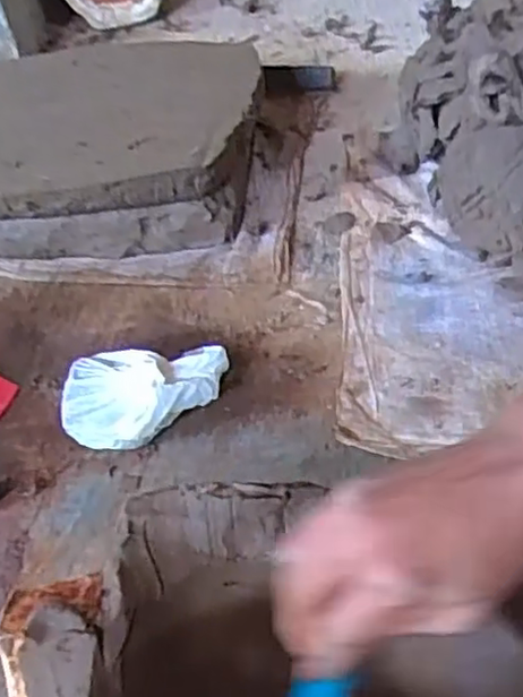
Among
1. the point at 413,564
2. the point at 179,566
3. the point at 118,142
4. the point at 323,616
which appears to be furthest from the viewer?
the point at 118,142

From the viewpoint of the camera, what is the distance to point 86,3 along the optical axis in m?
1.360

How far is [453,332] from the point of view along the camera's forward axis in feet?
2.345

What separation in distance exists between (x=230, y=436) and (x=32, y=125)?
480 mm

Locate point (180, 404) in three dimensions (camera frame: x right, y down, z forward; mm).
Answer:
(-67, 49, 638)

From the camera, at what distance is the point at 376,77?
111.3 centimetres

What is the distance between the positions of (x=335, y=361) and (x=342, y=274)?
0.132 metres

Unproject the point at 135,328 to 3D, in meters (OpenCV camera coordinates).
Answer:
(-0.126, -0.016, 0.791)

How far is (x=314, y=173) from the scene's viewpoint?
96.1 centimetres

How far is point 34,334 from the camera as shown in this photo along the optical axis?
0.805 meters

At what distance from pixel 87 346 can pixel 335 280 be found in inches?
10.36

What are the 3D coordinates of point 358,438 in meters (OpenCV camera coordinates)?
(0.084, 0.078, 0.635)

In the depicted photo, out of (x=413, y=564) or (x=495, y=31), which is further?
(x=495, y=31)

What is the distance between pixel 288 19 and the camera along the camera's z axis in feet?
4.339

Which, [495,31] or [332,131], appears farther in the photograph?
[332,131]

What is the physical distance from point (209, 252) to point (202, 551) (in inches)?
18.93

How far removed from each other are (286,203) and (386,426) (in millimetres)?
371

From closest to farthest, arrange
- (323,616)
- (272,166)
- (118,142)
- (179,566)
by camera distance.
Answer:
(323,616)
(179,566)
(118,142)
(272,166)

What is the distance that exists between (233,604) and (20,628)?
12.2 centimetres

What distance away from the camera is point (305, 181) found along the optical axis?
3.117 feet

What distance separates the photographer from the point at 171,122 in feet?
2.837

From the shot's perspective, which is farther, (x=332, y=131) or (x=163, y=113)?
(x=332, y=131)

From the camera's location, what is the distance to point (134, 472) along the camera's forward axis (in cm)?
64.7
